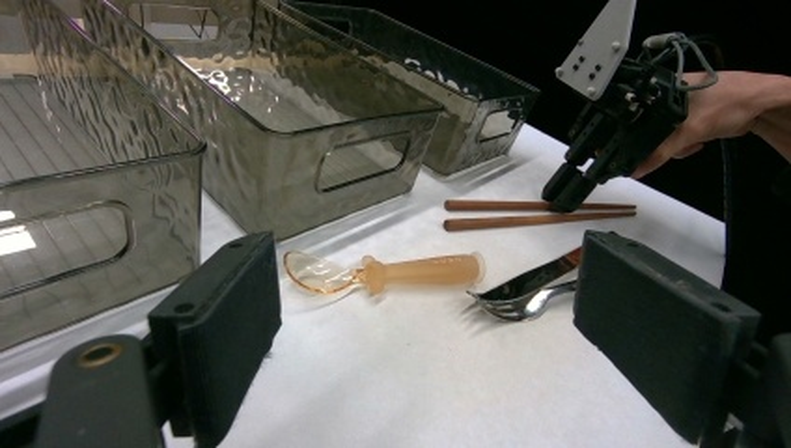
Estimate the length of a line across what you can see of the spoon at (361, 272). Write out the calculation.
True size ≈ 12.6 cm
Edge pixels: (286, 272), (483, 274)
Size in the image = √((483 - 286)² + (274 - 272)²) = 197 px
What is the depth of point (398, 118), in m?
0.262
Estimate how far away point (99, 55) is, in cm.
22.0
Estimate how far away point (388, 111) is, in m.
0.336
